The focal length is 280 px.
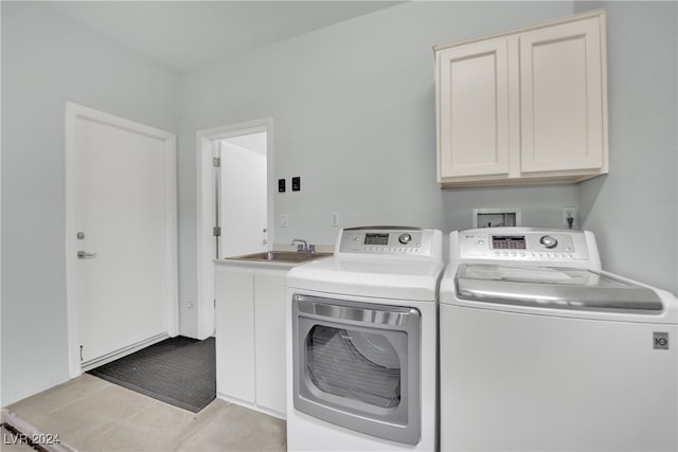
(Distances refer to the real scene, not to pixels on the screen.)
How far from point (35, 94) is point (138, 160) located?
764 millimetres

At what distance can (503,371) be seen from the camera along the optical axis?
3.01 feet

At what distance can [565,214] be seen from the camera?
164cm

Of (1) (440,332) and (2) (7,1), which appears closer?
(1) (440,332)

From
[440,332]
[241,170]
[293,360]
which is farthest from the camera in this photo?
[241,170]

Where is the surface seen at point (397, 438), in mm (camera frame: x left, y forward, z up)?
(-219, 1056, -792)

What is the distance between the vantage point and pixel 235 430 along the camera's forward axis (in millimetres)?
1595

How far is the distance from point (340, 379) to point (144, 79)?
119 inches

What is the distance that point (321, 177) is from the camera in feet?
7.37

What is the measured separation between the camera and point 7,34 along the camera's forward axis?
178 cm

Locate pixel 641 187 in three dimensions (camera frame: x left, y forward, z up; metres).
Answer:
(-1.18, 1.10, 0.15)

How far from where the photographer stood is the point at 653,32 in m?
1.07

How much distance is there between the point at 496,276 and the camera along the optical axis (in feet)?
3.53

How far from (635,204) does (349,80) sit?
1815 mm

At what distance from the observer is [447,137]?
155cm

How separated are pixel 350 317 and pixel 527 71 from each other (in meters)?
1.45

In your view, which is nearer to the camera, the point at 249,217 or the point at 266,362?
the point at 266,362

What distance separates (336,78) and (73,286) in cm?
250

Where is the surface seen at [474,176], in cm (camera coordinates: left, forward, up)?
(-72, 152, 27)

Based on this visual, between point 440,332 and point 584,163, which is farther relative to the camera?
point 584,163

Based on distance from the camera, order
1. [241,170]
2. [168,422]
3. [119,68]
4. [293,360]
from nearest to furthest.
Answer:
[293,360] → [168,422] → [119,68] → [241,170]

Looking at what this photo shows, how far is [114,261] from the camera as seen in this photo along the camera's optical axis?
7.95ft

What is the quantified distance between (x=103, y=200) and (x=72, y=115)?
0.65m
